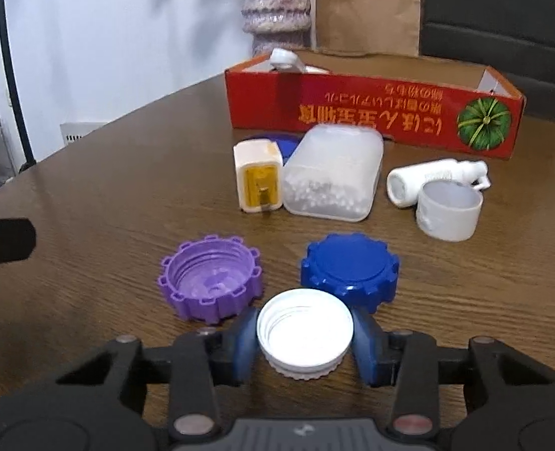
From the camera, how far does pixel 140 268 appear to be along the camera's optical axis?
230 mm

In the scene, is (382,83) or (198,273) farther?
(382,83)

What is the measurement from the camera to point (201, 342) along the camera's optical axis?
0.093 metres

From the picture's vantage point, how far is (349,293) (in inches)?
7.17

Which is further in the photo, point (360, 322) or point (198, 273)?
point (198, 273)

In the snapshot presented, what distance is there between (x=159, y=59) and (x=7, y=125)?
42.46 inches

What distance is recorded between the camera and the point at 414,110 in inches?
14.02

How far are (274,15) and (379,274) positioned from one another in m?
0.591

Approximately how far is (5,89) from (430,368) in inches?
72.91

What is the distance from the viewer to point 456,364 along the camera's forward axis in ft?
0.279

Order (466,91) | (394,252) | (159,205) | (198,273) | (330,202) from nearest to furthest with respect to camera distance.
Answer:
(198,273) → (394,252) → (330,202) → (159,205) → (466,91)

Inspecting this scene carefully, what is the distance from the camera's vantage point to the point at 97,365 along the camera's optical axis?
0.256ft

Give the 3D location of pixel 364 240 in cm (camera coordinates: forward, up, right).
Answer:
(21.3, -0.9, 5.1)

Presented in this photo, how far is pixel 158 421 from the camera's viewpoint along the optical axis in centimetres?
13.2

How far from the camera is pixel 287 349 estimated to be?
13.1 cm

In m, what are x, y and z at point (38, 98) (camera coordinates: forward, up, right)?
(1.197, 0.498, -0.958)

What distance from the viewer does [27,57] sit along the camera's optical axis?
111.0cm

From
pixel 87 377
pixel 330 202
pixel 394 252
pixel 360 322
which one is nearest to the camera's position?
pixel 87 377

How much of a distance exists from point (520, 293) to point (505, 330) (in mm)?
36

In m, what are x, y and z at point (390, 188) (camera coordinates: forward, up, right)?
(0.275, 0.028, 0.086)

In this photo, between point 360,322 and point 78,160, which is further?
point 78,160

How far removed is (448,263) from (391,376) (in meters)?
0.144

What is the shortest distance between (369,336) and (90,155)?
1.389 ft
